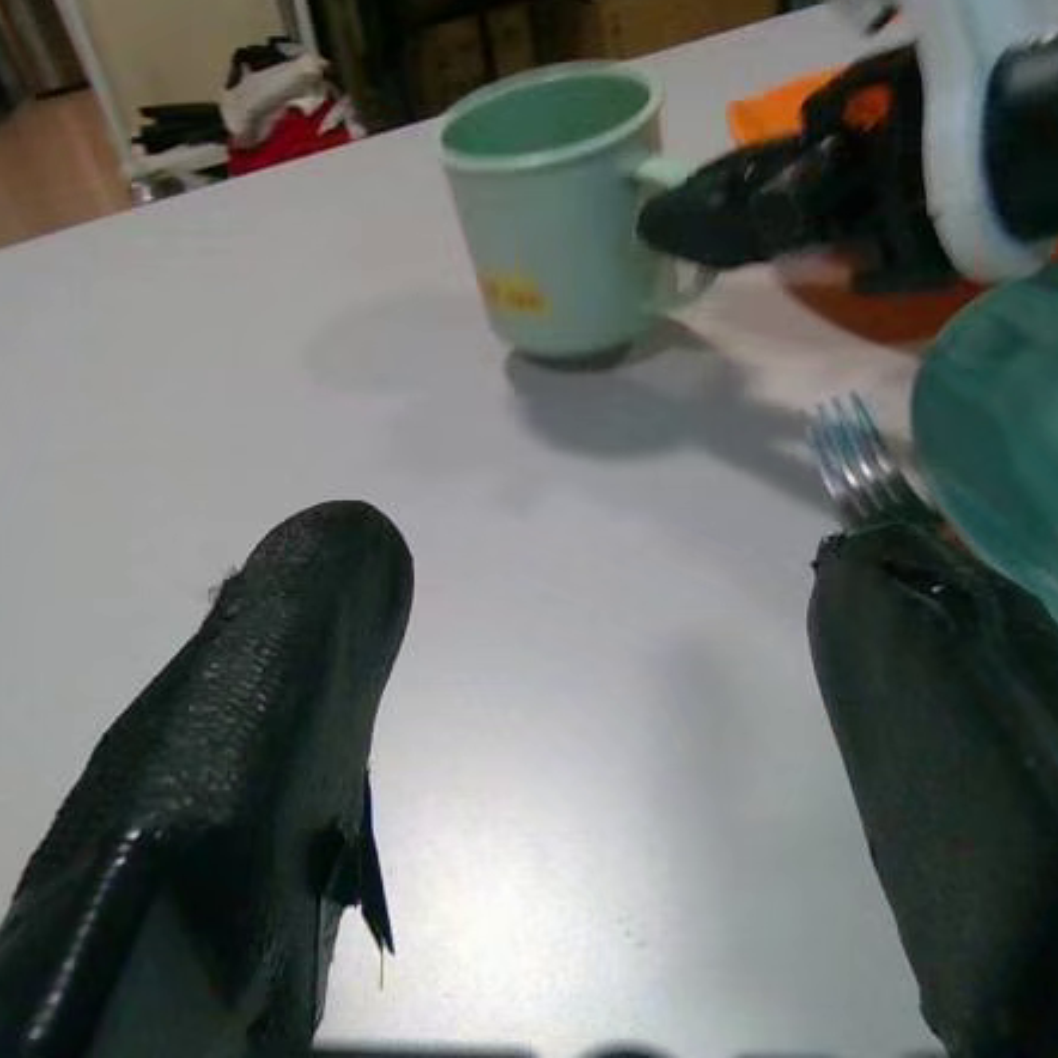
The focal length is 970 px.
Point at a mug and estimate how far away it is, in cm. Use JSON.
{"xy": [563, 209], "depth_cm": 33.2}
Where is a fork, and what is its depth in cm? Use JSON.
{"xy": [858, 453], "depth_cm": 30.6}
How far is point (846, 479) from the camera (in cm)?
30.0
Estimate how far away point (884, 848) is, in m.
0.083
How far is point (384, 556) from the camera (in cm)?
9.2
